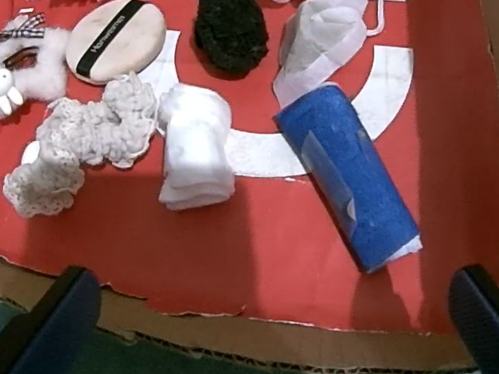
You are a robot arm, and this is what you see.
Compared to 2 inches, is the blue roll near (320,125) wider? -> No.
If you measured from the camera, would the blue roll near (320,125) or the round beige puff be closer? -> The blue roll.
